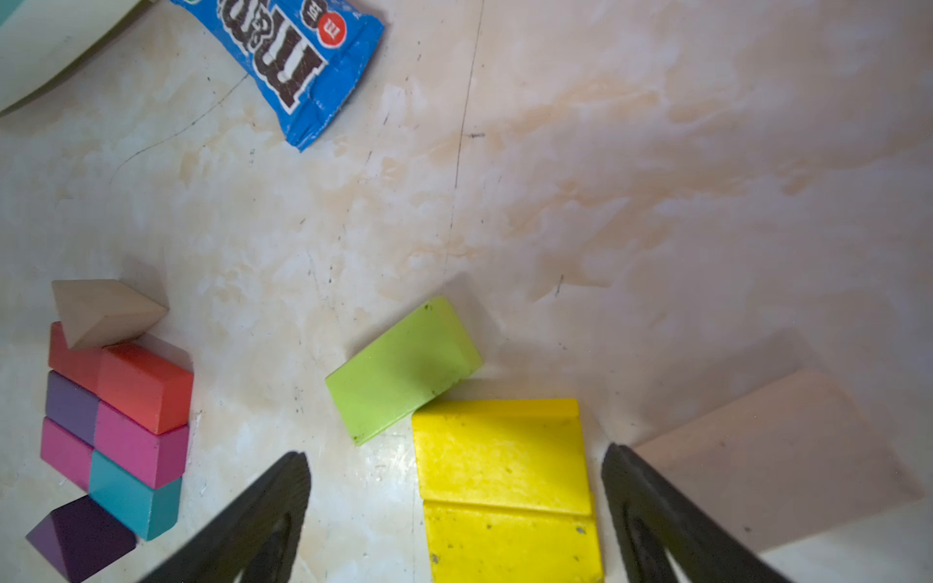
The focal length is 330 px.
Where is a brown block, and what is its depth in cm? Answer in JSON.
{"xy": [105, 312], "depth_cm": 17.4}
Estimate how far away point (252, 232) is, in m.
0.174
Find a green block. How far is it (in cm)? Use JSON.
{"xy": [423, 357], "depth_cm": 12.5}
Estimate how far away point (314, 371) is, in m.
0.161
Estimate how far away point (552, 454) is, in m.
0.107
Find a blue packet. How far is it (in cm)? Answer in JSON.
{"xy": [302, 45], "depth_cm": 14.2}
